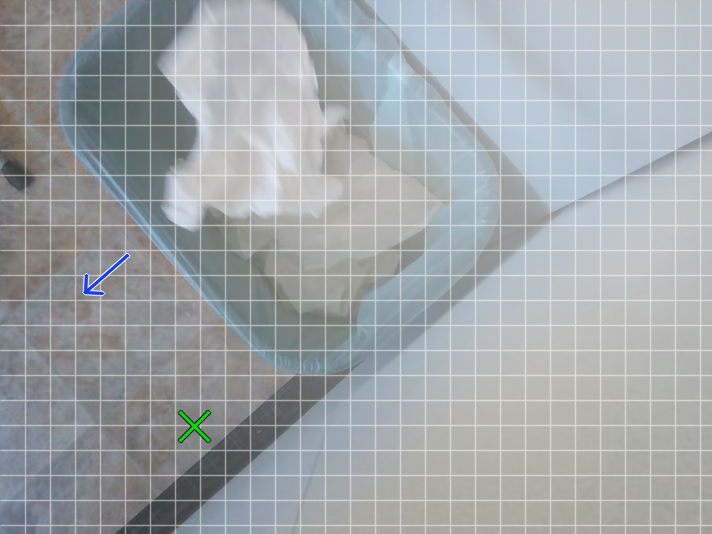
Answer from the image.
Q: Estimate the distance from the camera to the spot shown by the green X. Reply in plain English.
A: The picture puts the spot shown by the green X at a depth of 38 inches.
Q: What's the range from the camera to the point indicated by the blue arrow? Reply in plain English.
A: From where the picture was taken, the point indicated by the blue arrow is about 39 inches away.
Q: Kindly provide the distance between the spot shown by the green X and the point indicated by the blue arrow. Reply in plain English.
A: The 3D distance between the spot shown by the green X and the point indicated by the blue arrow comes to 10 inches.
